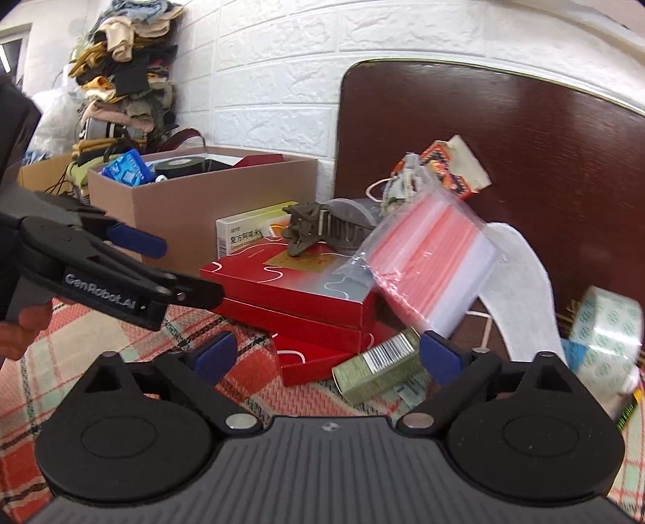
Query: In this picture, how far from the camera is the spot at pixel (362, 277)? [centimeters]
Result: Approx. 19.5 cm
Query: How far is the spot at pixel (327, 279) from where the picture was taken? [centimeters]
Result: Approx. 20.9 cm
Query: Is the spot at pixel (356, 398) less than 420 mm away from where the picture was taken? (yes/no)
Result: Yes
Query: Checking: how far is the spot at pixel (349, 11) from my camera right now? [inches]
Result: Approx. 11.5 in
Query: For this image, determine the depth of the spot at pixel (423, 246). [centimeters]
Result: Approx. 20.1 cm
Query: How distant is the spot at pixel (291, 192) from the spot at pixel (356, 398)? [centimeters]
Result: Approx. 27.5 cm
